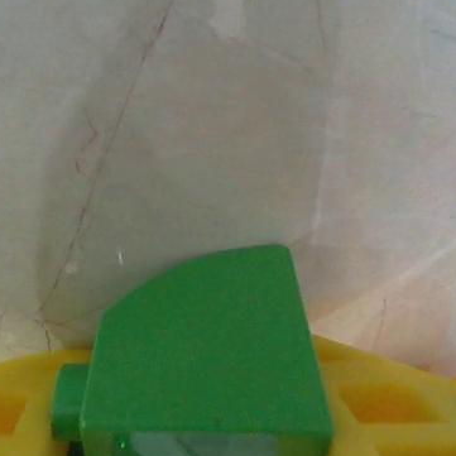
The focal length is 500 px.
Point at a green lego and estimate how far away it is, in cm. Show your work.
Location: (202, 382)
Edges: (92, 358), (316, 358)
Size in the image = 316 - 92 = 224 px
Real size ≈ 2.8 cm
Depth = focal length * real size / size in the image = 500 * 2.8 / 224 = 6.2 cm
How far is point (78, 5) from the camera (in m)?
0.051
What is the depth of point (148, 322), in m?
0.067
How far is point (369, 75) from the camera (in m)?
0.063
